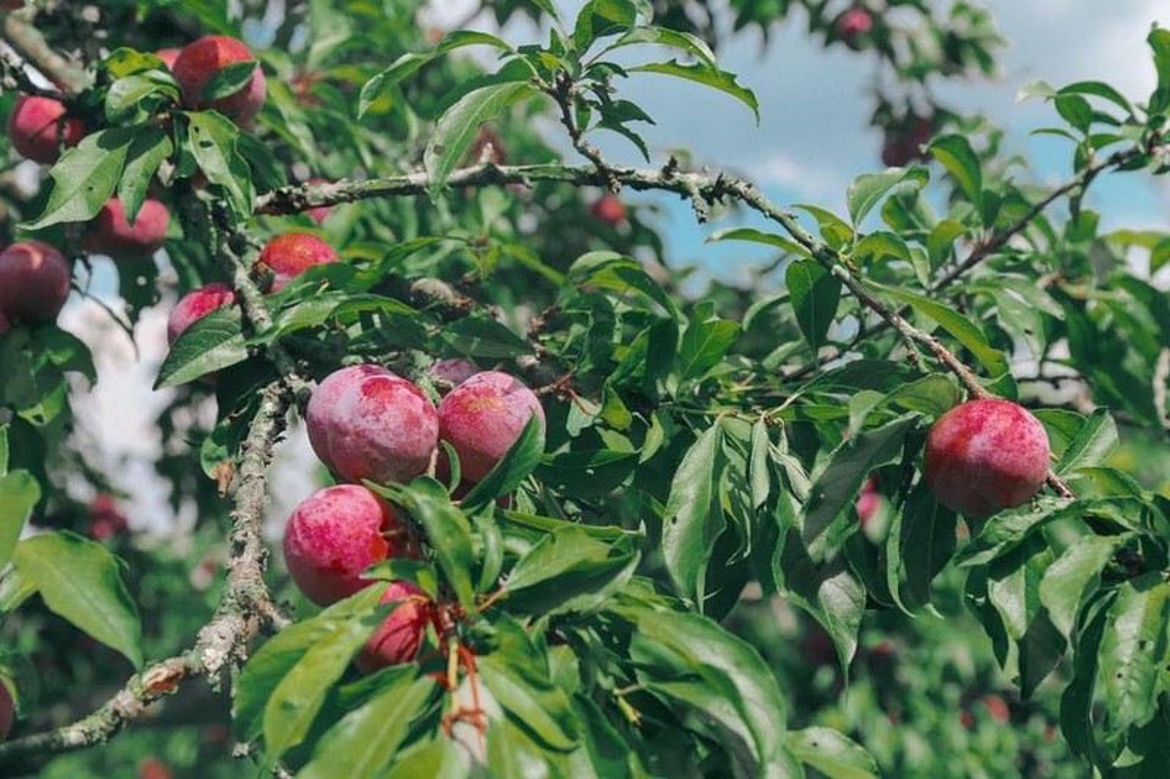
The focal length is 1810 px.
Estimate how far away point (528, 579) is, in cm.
61.0
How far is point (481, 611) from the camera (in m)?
0.613
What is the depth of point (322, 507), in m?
0.661
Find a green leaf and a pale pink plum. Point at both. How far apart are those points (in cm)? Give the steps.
Green leaf: pixel (693, 515), depth ≈ 69.2 cm
Pale pink plum: pixel (373, 428), depth ≈ 67.4 cm
Offset across the image ≈ 12.5 cm
Depth offset = 69.2 − 67.4 = 1.8 cm
Distance = √(offset across the image² + depth offset²) = √(12.5² + 1.8²) = 12.6 cm
